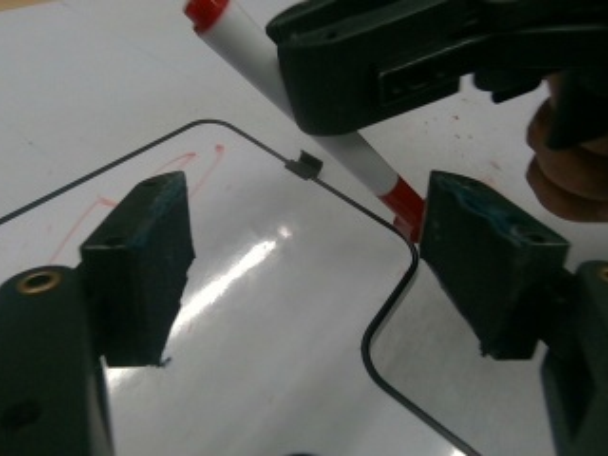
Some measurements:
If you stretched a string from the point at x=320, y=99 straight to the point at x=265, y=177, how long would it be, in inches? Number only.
5.9
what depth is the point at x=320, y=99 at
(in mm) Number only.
90
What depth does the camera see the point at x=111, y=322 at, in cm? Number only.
7.7
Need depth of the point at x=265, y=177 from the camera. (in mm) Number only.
239
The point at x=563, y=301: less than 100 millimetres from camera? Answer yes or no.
yes
